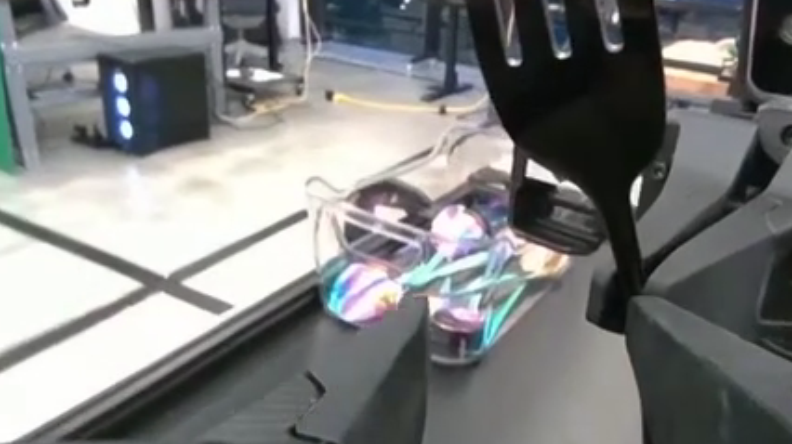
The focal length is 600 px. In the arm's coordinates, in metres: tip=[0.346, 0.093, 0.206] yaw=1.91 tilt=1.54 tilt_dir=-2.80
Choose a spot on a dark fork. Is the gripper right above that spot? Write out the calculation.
Dark fork: pixel (580, 99)
Going straight down, the gripper lands: below the image
Offset right in the image ≈ 0.003 m
Offset up in the image ≈ 0.013 m
Image right, in the arm's axes = (cos(yaw), sin(yaw)) = (cos(1.91), sin(1.91)) = (-0.333, 0.943)
Image up, in the arm's axes = (-sin(yaw), cos(yaw)) = (-0.943, -0.333)
Move = offset right × image right + offset up × image up = 0.003 × (-0.333, 0.943) + 0.013 × (-0.943, -0.333) = (-0.013, -0.002) m
Target = tip + move = (0.346, 0.093) + (-0.013, -0.002) = (0.333, 0.091) m
Length of the move = √((-0.013)² + (-0.002)²) = 0.013 m
Lined up (within 0.02 m)? 0.013 < 0.02, so yes
